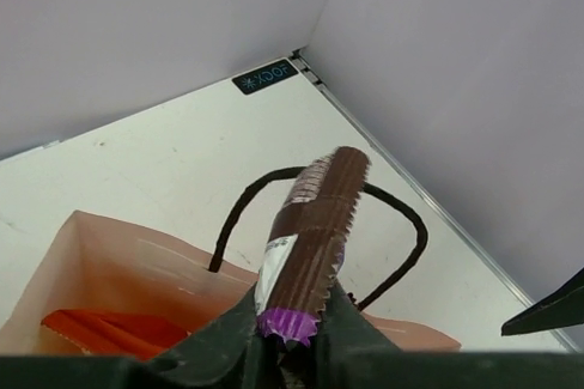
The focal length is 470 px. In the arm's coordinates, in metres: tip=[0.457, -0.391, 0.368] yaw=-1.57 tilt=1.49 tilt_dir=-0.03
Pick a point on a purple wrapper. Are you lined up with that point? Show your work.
Purple wrapper: at (291, 324)
Spot straight below the gripper: (300, 281)
Gap right in the picture ≈ -0.013 m
Gap up in the picture ≈ -0.030 m
Picture right, in the arm's axes = (cos(yaw), sin(yaw)) = (cos(-1.57), sin(-1.57)) = (0.001, -1.000)
Picture up, in the arm's axes = (-sin(yaw), cos(yaw)) = (1.000, 0.001)
Move = gap right · picture right + gap up · picture up = -0.013 · (0.001, -1.000) + (-0.030) · (1.000, 0.001) = (-0.030, 0.013) m
Goal = tip + move = (0.457, -0.391) + (-0.030, 0.013) = (0.427, -0.378) m
Distance to move = √((-0.030)² + 0.013²) = 0.033 m
Lined up (within 0.02 m)? 0.033 ≥ 0.02, so no
